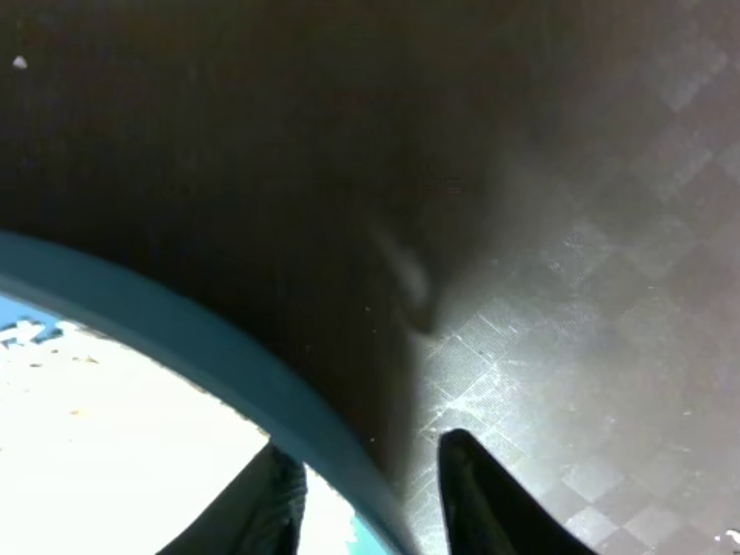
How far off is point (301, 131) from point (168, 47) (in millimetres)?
27

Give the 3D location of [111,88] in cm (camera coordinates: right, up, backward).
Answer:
(-4.7, 3.5, -9.1)

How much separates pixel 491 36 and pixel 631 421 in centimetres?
9.1

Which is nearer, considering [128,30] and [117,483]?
[128,30]

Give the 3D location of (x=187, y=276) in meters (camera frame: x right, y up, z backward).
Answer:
(-0.038, 0.000, -0.103)

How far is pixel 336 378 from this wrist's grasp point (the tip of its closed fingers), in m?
0.021

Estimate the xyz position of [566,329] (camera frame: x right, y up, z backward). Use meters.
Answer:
(0.042, -0.011, -0.108)

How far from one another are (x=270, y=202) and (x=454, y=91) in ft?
0.132

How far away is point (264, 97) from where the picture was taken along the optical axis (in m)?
0.091

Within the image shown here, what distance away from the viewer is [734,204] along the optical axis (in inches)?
3.89

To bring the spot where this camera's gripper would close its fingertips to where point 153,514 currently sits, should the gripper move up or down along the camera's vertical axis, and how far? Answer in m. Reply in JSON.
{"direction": "down", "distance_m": 0.020}

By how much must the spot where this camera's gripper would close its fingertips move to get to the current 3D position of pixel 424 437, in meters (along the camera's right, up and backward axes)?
(0.015, -0.004, -0.023)

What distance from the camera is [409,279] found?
10.4 cm

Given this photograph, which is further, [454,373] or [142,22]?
[454,373]

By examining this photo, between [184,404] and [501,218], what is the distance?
2.92 inches

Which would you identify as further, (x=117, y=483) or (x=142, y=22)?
(x=117, y=483)

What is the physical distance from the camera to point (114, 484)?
0.361 ft

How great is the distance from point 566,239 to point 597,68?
3.2 centimetres

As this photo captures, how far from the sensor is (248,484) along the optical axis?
7.1 cm

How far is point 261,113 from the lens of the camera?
0.092 metres

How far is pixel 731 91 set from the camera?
9.2cm

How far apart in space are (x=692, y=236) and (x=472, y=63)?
57 millimetres

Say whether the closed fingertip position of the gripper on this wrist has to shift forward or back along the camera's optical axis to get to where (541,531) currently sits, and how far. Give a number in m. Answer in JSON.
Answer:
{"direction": "back", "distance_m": 0.037}

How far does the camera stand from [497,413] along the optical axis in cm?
11.6

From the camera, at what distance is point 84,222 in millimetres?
99
